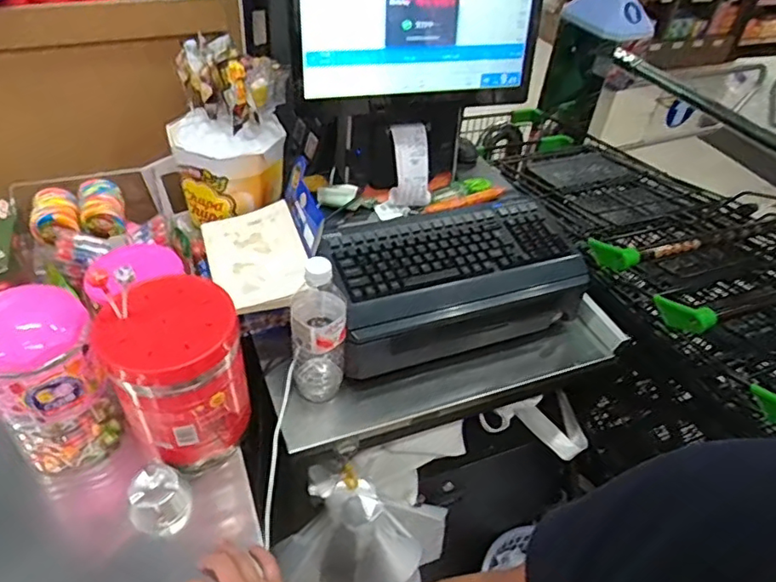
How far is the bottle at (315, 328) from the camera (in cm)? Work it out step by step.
Edge pixels: (317, 256), (317, 402)
Real size ≈ 19.3 cm
Apparent size = 402 - 256 = 146 px
Focal length ≈ 570 px
Depth = focal length × real size / apparent size = 570 × 19.3 / 146 = 75.3 cm
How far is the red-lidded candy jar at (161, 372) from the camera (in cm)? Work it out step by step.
Edge pixels: (141, 282), (227, 455)
Real size ≈ 23.6 cm
Apparent size = √((227 - 141)² + (455 - 282)²) = 193 px
Depth = focal length × real size / apparent size = 570 × 23.6 / 193 = 69.7 cm
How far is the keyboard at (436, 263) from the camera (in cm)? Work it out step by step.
Edge pixels: (339, 282), (560, 229)
Real size ≈ 35.7 cm
Apparent size = √((560 - 339)² + (282 - 229)²) = 227 px
Depth = focal length × real size / apparent size = 570 × 35.7 / 227 = 89.6 cm
